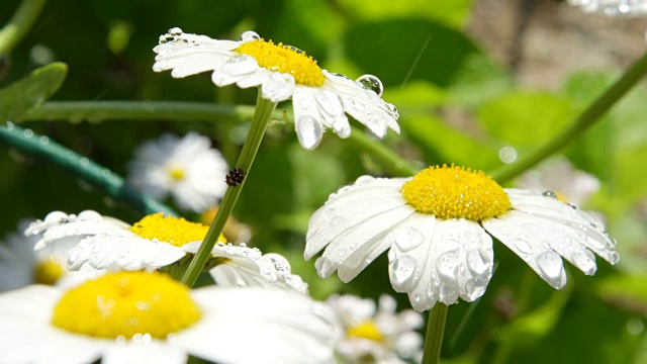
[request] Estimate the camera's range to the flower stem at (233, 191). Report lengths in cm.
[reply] 19.7
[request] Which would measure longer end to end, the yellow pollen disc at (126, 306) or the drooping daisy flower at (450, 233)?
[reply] drooping daisy flower
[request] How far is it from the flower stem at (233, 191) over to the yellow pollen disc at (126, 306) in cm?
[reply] 3.2
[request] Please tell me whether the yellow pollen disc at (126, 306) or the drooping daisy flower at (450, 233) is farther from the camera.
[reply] drooping daisy flower
